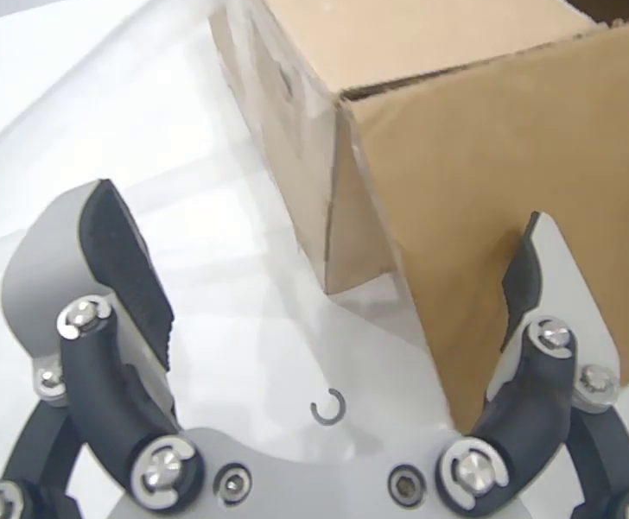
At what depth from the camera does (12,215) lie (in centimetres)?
28.5

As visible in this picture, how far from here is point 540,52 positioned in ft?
0.369

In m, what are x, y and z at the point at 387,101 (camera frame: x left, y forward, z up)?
(-0.020, 0.107, 0.043)

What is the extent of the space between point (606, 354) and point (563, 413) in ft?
0.066

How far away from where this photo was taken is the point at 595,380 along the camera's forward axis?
0.262 feet

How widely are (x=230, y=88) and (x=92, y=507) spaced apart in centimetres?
29.2

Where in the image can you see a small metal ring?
(327,408)

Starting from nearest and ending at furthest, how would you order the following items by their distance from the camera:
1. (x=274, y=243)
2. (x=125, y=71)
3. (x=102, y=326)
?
(x=102, y=326) → (x=125, y=71) → (x=274, y=243)

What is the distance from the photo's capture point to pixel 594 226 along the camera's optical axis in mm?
131

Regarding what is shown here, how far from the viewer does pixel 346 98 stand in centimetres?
11.4

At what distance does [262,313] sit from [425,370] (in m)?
0.101

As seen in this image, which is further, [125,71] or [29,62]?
[29,62]

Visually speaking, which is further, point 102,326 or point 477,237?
point 477,237

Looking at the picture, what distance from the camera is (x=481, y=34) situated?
123 millimetres

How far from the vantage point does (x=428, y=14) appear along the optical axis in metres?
0.128

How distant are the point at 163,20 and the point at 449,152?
13.9cm

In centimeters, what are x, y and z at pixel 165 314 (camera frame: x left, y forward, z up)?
(4.2, 12.1, -1.6)

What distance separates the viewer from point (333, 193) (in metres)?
0.157
